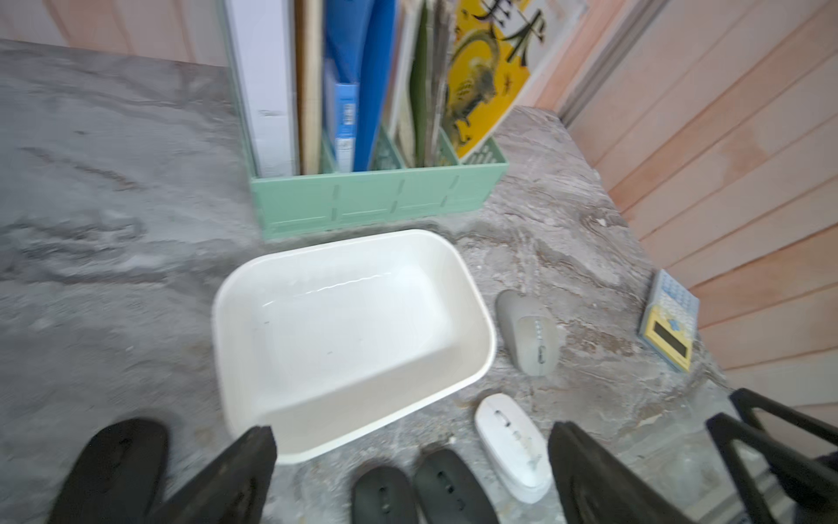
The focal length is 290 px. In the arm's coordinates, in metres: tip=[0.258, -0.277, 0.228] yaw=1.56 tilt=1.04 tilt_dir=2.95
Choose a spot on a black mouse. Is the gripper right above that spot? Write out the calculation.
Black mouse: pixel (382, 494)
Where the gripper would land: (344, 449)
Gap right in the picture ≈ 0.034 m
Gap up in the picture ≈ -0.032 m
Picture right, in the arm's axes = (cos(yaw), sin(yaw)) = (cos(1.56), sin(1.56)) = (0.011, 1.000)
Picture up, in the arm's axes = (-sin(yaw), cos(yaw)) = (-1.000, 0.011)
Move = gap right · picture right + gap up · picture up = 0.034 · (0.011, 1.000) + (-0.032) · (-1.000, 0.011) = (0.032, 0.034) m
Target = tip + move = (0.258, -0.277) + (0.032, 0.034) = (0.290, -0.243) m
Distance to move = √(0.032² + 0.034²) = 0.047 m
Lined up (within 0.02 m)? 0.047 ≥ 0.02, so no
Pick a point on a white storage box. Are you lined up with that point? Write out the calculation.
White storage box: pixel (353, 330)
Where the gripper would land: (344, 449)
Gap right in the picture ≈ -0.002 m
Gap up in the picture ≈ 0.107 m
Picture right, in the arm's axes = (cos(yaw), sin(yaw)) = (cos(1.56), sin(1.56)) = (0.011, 1.000)
Picture up, in the arm's axes = (-sin(yaw), cos(yaw)) = (-1.000, 0.011)
Move = gap right · picture right + gap up · picture up = -0.002 · (0.011, 1.000) + 0.107 · (-1.000, 0.011) = (-0.107, -0.001) m
Target = tip + move = (0.258, -0.277) + (-0.107, -0.001) = (0.151, -0.278) m
Distance to move = √((-0.107)² + (-0.001)²) = 0.107 m
Lined up (within 0.02 m)? 0.107 ≥ 0.02, so no
